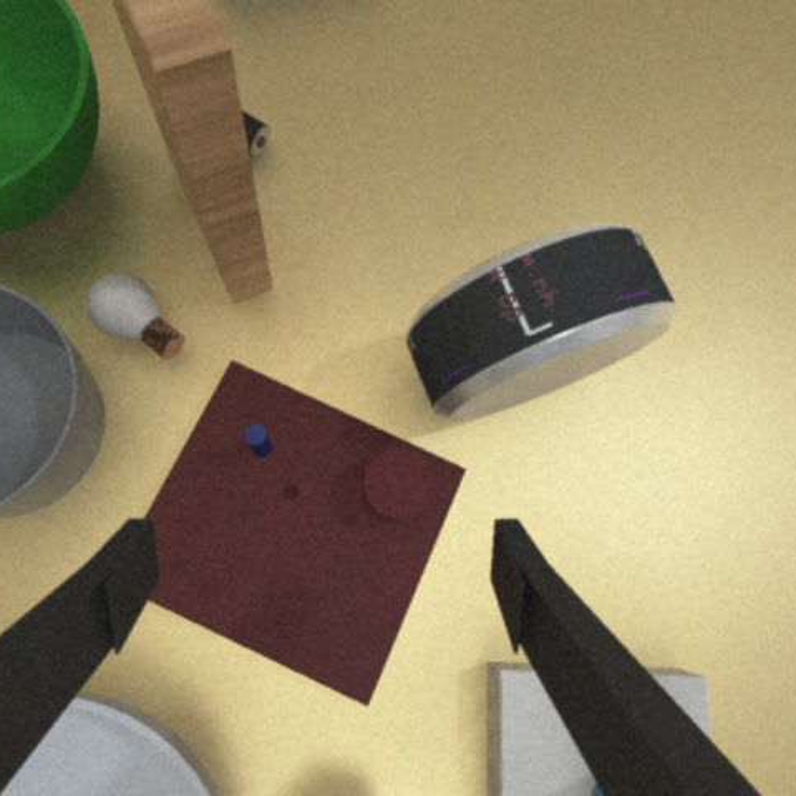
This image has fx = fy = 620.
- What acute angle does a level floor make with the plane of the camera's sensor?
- 16 degrees.
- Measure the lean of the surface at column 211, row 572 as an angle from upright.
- 90 degrees.
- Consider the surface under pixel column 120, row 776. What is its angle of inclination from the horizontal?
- 0 degrees.
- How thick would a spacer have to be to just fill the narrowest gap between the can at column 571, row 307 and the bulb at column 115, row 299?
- 84 mm.
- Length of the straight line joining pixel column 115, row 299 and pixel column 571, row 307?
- 157 mm.
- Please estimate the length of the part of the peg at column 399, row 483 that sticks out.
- 19 mm.
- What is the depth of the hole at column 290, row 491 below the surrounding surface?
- 3 mm.
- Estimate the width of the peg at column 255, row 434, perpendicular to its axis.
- 7 mm.
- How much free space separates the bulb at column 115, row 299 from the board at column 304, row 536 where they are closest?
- 19 mm.
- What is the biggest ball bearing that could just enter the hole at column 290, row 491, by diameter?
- 6 mm.
